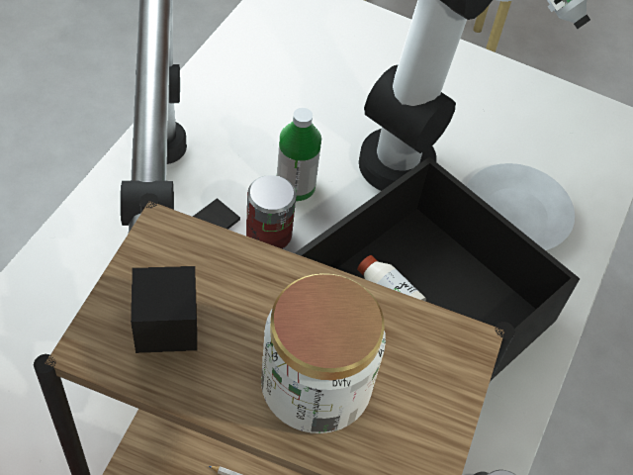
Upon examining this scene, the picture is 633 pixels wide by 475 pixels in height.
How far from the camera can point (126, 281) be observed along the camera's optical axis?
726 millimetres

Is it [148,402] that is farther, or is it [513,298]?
[513,298]

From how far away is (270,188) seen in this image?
4.565ft

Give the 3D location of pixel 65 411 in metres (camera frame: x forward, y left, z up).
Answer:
(0.733, 0.201, -0.139)

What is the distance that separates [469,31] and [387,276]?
1.794 m

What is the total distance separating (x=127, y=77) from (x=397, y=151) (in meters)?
1.398

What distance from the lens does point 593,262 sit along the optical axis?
149.8cm

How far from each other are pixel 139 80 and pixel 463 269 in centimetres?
58.3

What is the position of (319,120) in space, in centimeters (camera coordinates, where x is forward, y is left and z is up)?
(163.3, -0.6, 20.9)

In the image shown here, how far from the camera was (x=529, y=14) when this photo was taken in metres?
2.991

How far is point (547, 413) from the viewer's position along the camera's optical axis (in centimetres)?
133.1

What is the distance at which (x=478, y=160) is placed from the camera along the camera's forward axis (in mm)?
1608

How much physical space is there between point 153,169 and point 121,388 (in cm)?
57.9

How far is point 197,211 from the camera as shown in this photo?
149.2cm

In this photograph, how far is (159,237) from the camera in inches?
29.65

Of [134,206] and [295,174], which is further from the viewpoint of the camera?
[295,174]
